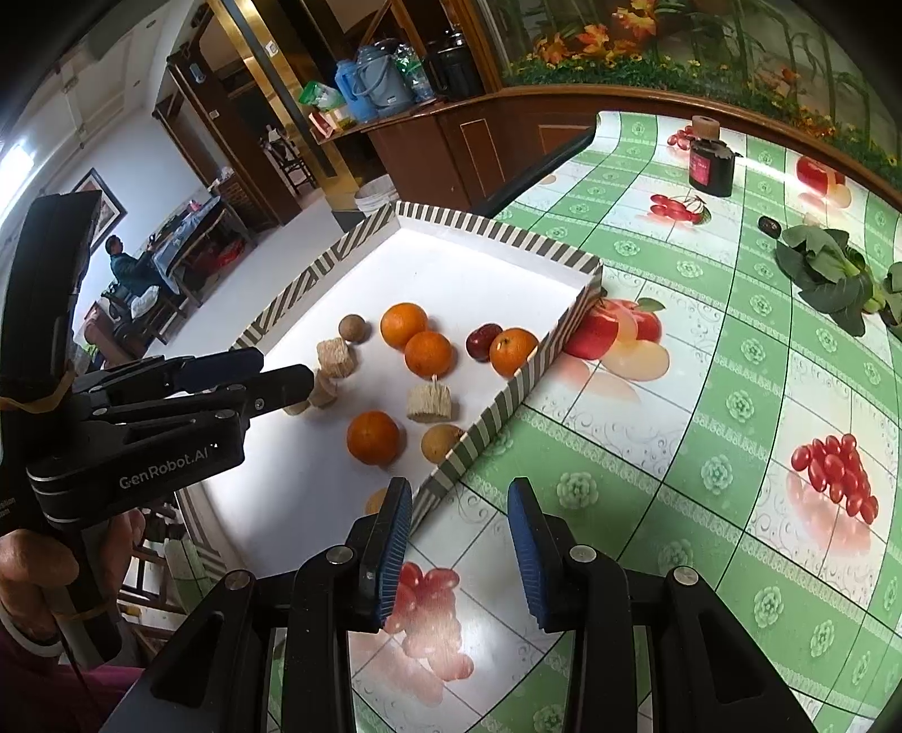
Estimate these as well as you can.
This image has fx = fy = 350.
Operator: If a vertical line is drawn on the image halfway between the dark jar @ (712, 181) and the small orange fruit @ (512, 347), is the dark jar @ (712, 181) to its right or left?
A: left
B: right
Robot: B
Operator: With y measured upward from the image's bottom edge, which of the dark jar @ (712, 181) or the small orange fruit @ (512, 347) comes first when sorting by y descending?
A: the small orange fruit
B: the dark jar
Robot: B
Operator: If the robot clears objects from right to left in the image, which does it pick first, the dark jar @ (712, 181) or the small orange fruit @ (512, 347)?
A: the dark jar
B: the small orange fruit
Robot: A
